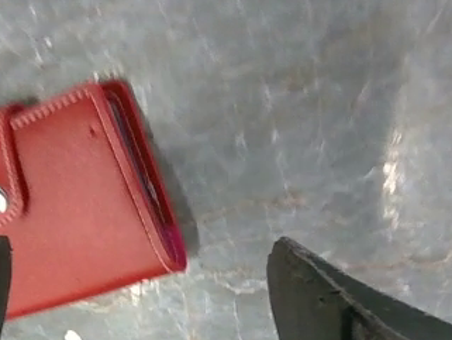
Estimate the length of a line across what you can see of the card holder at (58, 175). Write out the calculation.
Physical size ≈ 7.9 cm
Edges: (4, 106), (62, 304)
Apparent size = √((62 − 4)² + (304 − 106)²) = 206 px
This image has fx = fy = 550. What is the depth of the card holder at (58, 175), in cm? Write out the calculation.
Depth = focal length × physical size ÷ apparent size = 550 × 7.9 ÷ 206 = 21.1 cm
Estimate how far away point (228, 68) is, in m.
0.192
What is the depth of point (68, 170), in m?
0.199
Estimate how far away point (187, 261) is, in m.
0.215
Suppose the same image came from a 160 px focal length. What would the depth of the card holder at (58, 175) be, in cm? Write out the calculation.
Depth = focal length × physical size ÷ apparent size = 160 × 7.9 ÷ 206 = 6.1 cm
